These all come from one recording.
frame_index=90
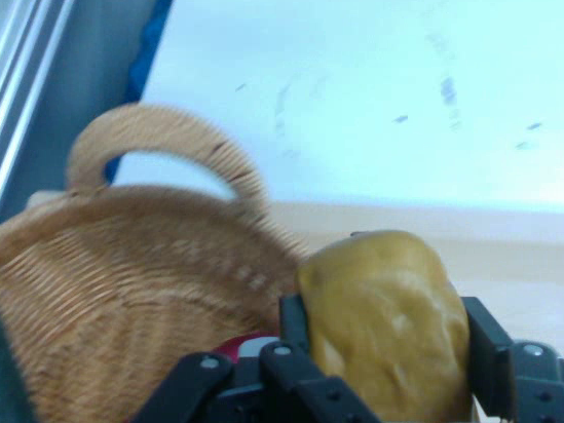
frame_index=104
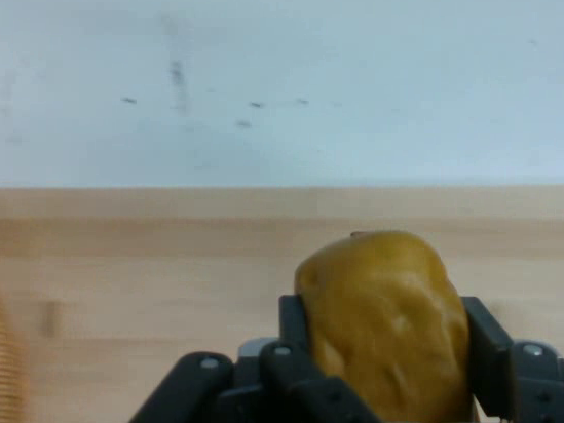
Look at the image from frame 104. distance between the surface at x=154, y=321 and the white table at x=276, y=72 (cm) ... 18.0
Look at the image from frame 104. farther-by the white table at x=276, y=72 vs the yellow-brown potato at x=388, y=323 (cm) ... 26.1
